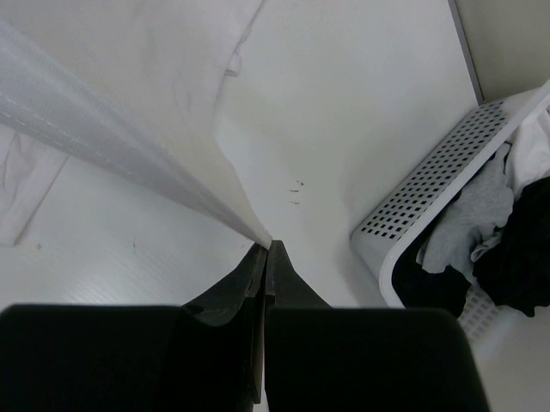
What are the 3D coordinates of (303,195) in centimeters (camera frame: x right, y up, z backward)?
(2.4, 0.9, -37.8)

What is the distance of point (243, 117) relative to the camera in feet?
1.063

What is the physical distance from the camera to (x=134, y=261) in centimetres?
31.0

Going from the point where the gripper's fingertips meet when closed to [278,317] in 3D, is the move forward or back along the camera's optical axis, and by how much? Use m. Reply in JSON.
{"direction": "back", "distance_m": 0.116}

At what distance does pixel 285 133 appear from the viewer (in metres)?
0.350

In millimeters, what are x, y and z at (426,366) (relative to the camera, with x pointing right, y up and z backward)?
(13, -15, -30)

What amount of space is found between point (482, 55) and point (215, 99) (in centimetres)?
38.6

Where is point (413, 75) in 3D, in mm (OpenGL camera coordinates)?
(161, 158, -411)

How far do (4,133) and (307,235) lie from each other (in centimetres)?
29.0

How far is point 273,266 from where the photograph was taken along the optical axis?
4.24 inches

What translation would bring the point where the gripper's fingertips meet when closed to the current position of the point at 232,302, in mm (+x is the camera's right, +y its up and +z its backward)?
(-6, -4, 70)

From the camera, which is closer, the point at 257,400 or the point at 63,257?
the point at 257,400

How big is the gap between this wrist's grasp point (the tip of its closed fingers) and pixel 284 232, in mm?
230

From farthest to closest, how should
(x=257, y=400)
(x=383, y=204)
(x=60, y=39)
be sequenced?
(x=383, y=204) > (x=60, y=39) > (x=257, y=400)

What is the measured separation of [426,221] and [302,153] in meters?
0.143

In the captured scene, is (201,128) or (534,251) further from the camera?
(534,251)

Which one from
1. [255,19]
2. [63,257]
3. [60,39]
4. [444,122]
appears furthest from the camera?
[444,122]

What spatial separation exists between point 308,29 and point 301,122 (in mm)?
91

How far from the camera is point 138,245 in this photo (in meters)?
0.308

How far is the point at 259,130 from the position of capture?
33.5 centimetres

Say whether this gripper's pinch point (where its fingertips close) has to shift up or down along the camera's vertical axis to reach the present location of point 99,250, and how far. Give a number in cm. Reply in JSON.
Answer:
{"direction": "down", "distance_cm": 2.2}

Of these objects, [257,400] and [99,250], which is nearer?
[257,400]

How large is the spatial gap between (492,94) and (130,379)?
0.590 metres

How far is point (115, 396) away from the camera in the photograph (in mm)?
29

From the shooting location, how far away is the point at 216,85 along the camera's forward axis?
305 mm

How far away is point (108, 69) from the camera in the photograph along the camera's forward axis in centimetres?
27.2

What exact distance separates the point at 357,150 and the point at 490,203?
0.153m
